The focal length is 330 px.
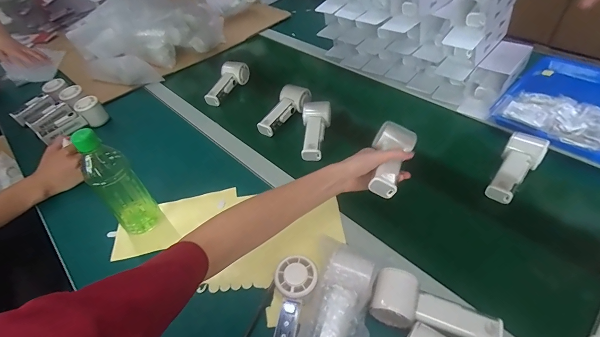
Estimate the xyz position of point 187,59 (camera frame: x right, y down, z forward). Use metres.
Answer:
(-0.354, -0.343, 1.032)

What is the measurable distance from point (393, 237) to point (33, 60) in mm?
1228

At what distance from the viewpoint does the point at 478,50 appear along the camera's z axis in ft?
2.494

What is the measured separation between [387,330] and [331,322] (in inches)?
3.61

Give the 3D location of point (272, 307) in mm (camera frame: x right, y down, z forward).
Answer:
(-40, 198, 462)

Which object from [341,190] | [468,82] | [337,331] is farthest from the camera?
[468,82]

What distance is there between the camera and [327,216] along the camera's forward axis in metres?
0.561

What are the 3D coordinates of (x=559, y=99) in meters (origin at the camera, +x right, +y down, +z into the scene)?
(0.539, -0.143, 0.687)

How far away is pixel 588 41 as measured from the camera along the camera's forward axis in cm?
216.5

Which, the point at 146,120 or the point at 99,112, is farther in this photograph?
the point at 146,120

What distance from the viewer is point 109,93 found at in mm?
897

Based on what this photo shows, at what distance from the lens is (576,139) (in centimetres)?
61.9

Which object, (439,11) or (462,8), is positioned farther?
(439,11)

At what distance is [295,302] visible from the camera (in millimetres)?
422

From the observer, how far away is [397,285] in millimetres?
417

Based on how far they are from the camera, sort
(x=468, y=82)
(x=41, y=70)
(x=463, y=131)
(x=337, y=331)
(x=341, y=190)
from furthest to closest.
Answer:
1. (x=41, y=70)
2. (x=463, y=131)
3. (x=468, y=82)
4. (x=341, y=190)
5. (x=337, y=331)

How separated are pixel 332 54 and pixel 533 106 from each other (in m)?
0.542

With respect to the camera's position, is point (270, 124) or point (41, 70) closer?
point (270, 124)

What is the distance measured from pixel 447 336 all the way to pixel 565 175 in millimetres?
722

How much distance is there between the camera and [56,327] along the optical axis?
21.0 centimetres

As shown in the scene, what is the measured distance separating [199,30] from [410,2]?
2.102 ft

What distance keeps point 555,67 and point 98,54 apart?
132.5 cm

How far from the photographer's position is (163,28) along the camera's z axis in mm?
977
